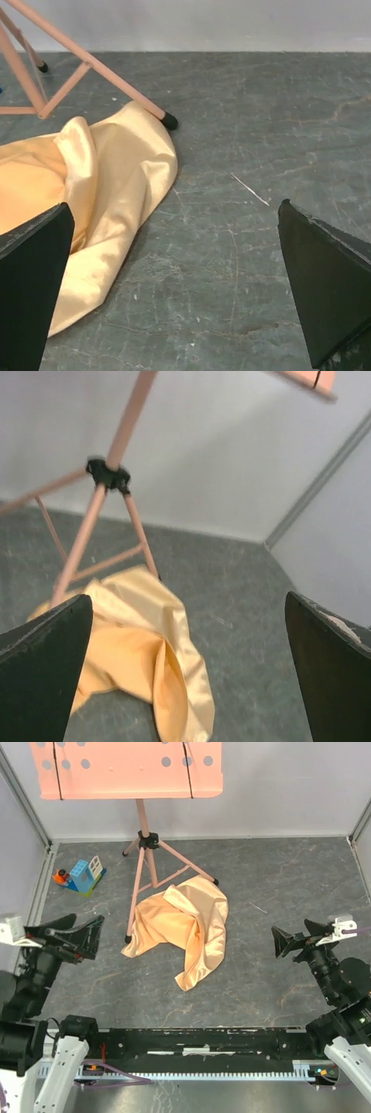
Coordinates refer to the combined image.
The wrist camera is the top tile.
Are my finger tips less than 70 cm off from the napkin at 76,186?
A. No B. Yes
B.

